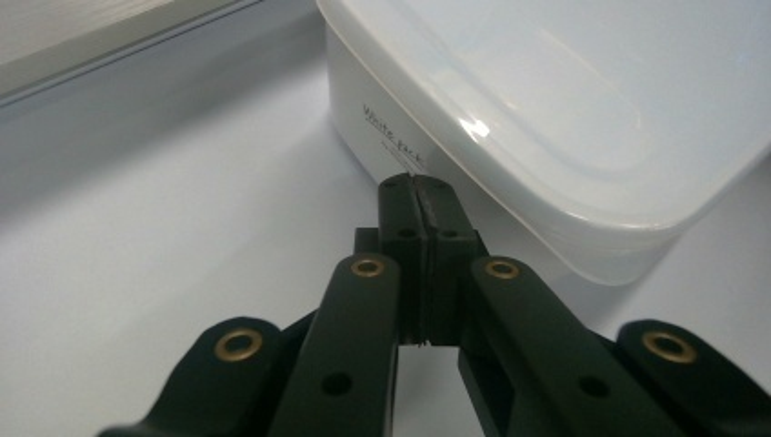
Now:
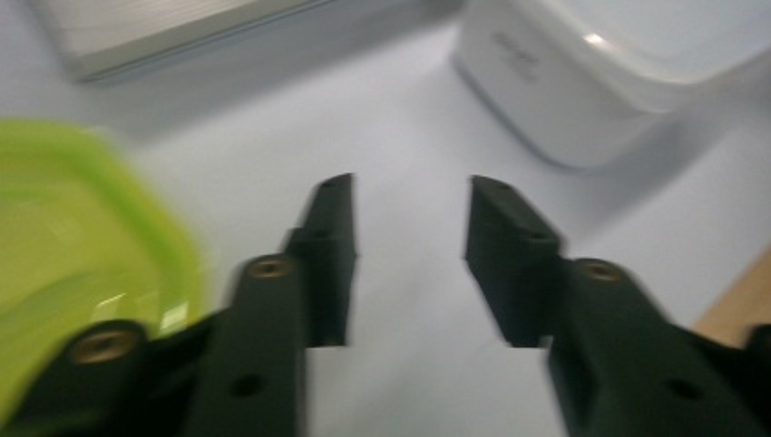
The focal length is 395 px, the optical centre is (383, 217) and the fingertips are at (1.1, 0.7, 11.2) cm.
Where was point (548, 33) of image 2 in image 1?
[426, 130]
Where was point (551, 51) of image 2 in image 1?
[433, 150]
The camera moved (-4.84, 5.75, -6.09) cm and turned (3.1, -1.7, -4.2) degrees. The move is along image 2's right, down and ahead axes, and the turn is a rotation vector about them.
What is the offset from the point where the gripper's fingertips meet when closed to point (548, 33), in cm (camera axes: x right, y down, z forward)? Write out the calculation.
Same point in image 1: (426, 130)
Lens distortion: small
Corrected for the turn = (426, 130) rotated by (-3.1, 1.7, 4.2) degrees = (443, 156)
Disparity in y = 156 - 33 = 123 px
Pixels from centre = 156 - 217 = -61 px
Depth = (focal length × move down - pixels from centre × move ahead) / disparity = (395 × 5.75 - (-61) × (-6.09)) / 123 = (2271.25 - 371.49) / 123 = 1899.76 / 123 = 15.4 cm
Right of the camera = (x - centre x) × depth / focal length = (548 - 383) × 15.4 / 395 = 6.4 cm
Down from the camera = (y - centre y) × depth / focal length = (33 - 217) × 15.4 / 395 = -7.2 cm
Offset = (right, down, depth) - fingertips = (6.4, -7.2, 15.4) - (1.1, 0.7, 11.2) = (5.3, -7.9, 4.2) cm
Between the fingers? no
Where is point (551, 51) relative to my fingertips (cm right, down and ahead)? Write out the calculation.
Same point in image 1: (433, 150)
Lens distortion: small
Corrected for the turn = (433, 150) rotated by (-3.1, 1.7, 4.2) degrees = (449, 176)
Disparity in y = 176 - 51 = 125 px
Pixels from centre = 176 - 217 = -41 px
Depth = (focal length × move down - pixels from centre × move ahead) / disparity = (395 × 5.75 - (-41) × (-6.09)) / 125 = (2271.25 - 249.69) / 125 = 2021.56 / 125 = 16.2 cm
Right of the camera = (x - centre x) × depth / focal length = (551 - 383) × 16.2 / 395 = 6.9 cm
Down from the camera = (y - centre y) × depth / focal length = (51 - 217) × 16.2 / 395 = -6.8 cm
Offset = (right, down, depth) - fingertips = (6.9, -6.8, 16.2) - (1.1, 0.7, 11.2) = (5.8, -7.5, 5.0) cm
Between the fingers? no
